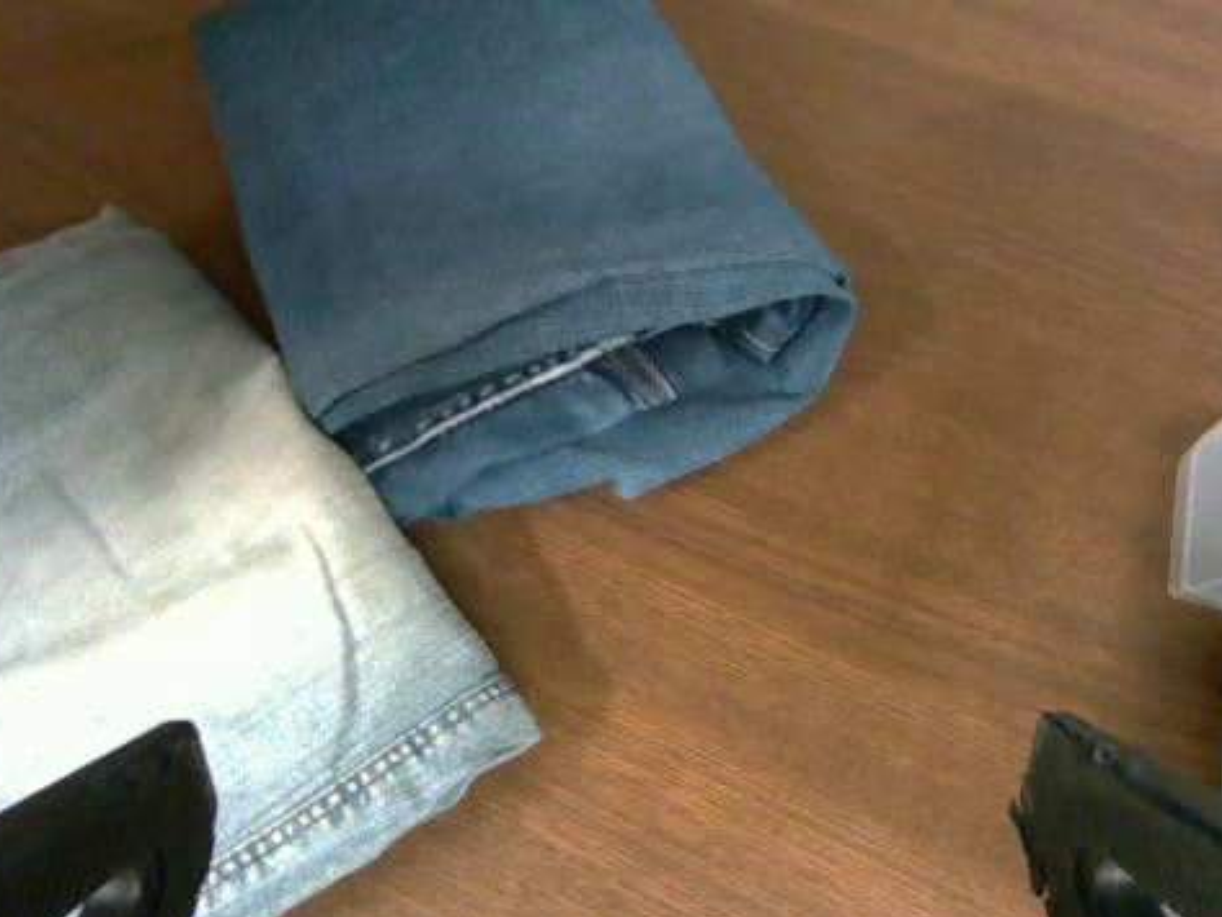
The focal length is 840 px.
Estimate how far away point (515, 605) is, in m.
0.299
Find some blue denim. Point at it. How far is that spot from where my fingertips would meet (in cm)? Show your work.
Where the fingertips would meet: pixel (615, 764), depth ≈ 9.5 cm
Blue denim: pixel (556, 293), depth ≈ 27.0 cm
Forward = object depth − fingertip depth = 27.0 − 9.5 = 17.5 cm
Right of the fingertips ≈ -2.1 cm
Down from the fingertips ≈ -8.9 cm
Distance = √(forward² + right² + down²) = √(17.5² + (-2.1)² + (-8.9)²) = 19.7 cm
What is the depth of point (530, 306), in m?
0.270
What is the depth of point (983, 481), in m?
0.315
